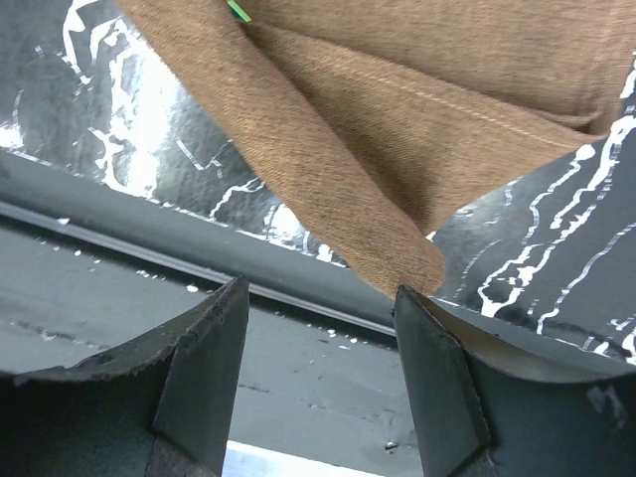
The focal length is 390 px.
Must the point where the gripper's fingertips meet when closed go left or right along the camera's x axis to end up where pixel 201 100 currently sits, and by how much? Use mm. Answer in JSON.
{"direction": "left", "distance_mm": 45}

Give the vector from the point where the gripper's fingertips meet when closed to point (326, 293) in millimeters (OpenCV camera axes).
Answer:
(4, 10, 78)

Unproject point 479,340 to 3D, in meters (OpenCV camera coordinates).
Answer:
(0.037, 0.023, 0.091)

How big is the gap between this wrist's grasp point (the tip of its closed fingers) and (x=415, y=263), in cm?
4.3

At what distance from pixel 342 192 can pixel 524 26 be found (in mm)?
104

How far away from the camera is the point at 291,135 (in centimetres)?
14.6

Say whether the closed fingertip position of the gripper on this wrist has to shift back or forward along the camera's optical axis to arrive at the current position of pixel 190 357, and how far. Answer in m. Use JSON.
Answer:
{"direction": "back", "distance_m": 0.061}

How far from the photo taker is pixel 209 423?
0.335 feet

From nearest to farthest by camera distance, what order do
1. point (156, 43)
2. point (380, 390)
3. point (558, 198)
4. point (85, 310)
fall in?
point (156, 43), point (558, 198), point (85, 310), point (380, 390)

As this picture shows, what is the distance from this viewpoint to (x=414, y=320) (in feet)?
0.393

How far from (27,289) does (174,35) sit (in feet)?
0.562

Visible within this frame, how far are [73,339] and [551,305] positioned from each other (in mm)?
285

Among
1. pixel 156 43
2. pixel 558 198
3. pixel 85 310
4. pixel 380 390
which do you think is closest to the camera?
pixel 156 43

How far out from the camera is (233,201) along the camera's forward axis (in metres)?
0.196

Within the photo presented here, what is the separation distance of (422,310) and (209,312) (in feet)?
0.202

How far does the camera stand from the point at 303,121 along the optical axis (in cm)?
14.7

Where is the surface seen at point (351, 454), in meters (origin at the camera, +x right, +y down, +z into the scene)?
(0.021, 0.155, 0.283)

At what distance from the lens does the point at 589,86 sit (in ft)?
0.561

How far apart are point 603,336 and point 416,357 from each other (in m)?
0.192

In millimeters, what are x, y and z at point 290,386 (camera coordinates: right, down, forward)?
(-20, 93, 253)

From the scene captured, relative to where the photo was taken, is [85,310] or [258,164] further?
[85,310]

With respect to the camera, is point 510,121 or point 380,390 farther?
point 380,390

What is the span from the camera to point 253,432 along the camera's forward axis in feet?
0.893

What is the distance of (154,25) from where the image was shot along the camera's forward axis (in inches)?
5.49

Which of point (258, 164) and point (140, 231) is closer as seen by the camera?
point (258, 164)

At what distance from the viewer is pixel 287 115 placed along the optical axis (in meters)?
0.145

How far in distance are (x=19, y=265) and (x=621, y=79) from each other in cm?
31.2
